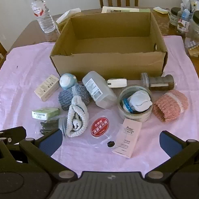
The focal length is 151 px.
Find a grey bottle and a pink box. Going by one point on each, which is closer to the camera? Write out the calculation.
Grey bottle: at (99, 89), depth: about 33.1 cm
Pink box: at (128, 140), depth: about 29.5 cm
Depths: 29.5 < 33.1
Answer: pink box
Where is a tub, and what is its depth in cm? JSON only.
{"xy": [135, 106], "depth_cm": 30.0}
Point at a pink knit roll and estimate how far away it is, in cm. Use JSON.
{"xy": [170, 105], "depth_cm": 32.3}
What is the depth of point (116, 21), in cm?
47.6
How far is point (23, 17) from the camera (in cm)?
136.4
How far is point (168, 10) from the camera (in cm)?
65.3
